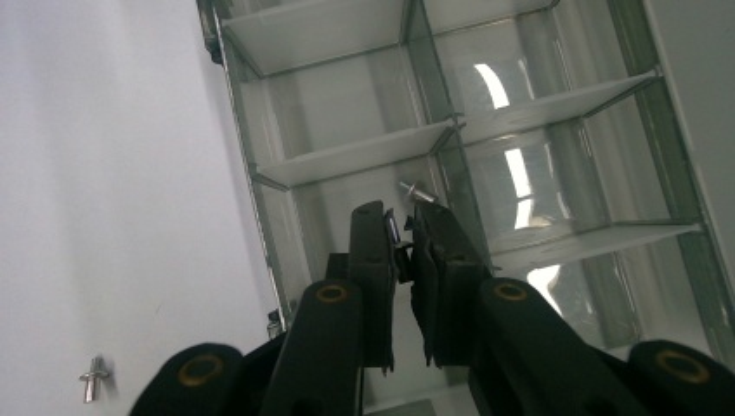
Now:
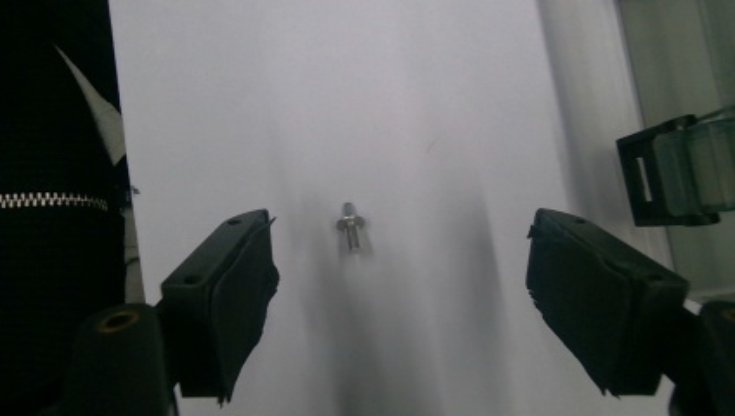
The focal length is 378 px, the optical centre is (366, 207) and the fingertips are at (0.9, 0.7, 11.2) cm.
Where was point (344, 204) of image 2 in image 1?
[91, 360]
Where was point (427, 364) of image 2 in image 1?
out of view
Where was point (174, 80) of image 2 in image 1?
out of view
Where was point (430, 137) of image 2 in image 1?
[157, 301]
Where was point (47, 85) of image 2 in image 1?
out of view
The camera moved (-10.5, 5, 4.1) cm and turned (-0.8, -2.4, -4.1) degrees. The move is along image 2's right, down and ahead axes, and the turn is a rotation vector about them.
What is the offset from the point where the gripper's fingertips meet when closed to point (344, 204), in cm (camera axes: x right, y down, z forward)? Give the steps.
Match in image 1: (91, 360)
Lens distortion: small
With the camera's turn undone = (91, 360) rotated by (0.8, 2.4, 4.1) degrees = (106, 331)
Parallax in x = 106 - 344 = -238 px
Pixels from centre = 106 - 366 = -260 px
Depth = (focal length · move right - pixels from centre · move ahead) / parallax = (378 · (-10.5) - (-260) · 4.1) / (-238) = (-3969 - (-1066)) / (-238) = -2903 / (-238) = 12.2 cm
Right of the camera = (x - centre x) · depth / focal length = (344 - 366) · 12.2 / 378 = -0.7 cm
Down from the camera = (y - centre y) · depth / focal length = (204 - 207) · 12.2 / 378 = -0.1 cm
From the fingertips = (right, down, depth) - fingertips = (-0.7, -0.1, 12.2) - (0.9, 0.7, 11.2) = (-1.6, -0.8, 1.0) cm
Would closing now pinch that exact spot? maybe
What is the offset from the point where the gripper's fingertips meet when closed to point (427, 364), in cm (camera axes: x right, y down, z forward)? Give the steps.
Match in image 1: out of view, so can't triangulate
Estimated depth ≈ 12.0 cm
Right of the camera = (x - centre x) · depth / focal length = (427 - 366) · 12.0 / 378 = 1.9 cm
Down from the camera = (y - centre y) · depth / focal length = (364 - 207) · 12.0 / 378 = 5.0 cm
From the fingertips = (right, down, depth) - fingertips = (1.9, 5.0, 12.0) - (0.9, 0.7, 11.2) = (1.0, 4.3, 0.8) cm
Would closing now pinch that exact spot? no
